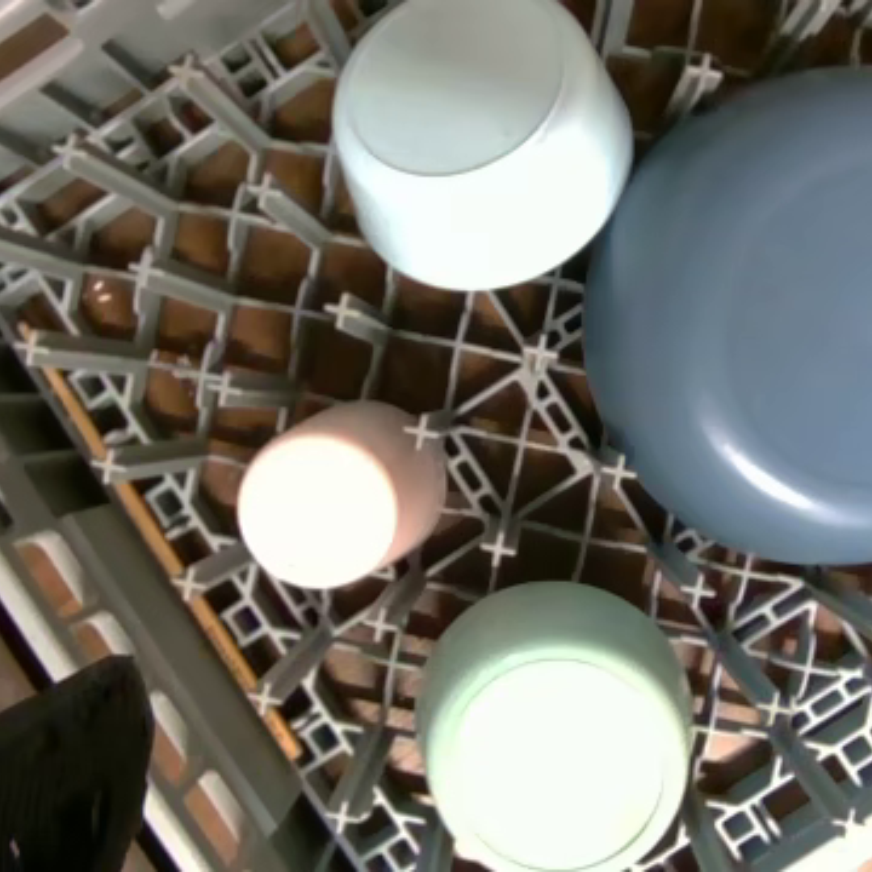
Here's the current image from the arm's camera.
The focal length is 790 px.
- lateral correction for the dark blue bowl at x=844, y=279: right
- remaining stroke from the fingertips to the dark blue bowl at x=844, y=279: 20.0cm
